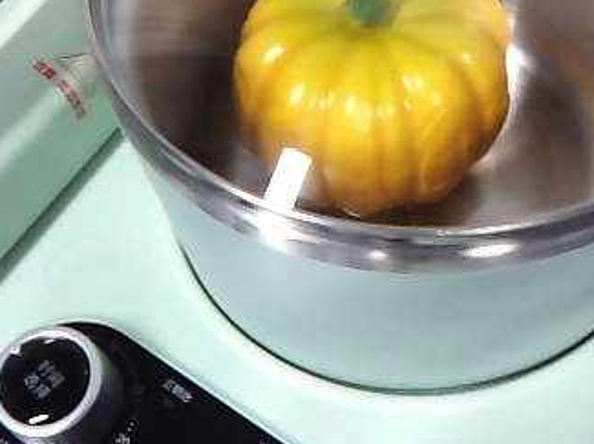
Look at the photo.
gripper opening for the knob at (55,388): 32 mm.
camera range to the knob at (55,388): 229 mm.
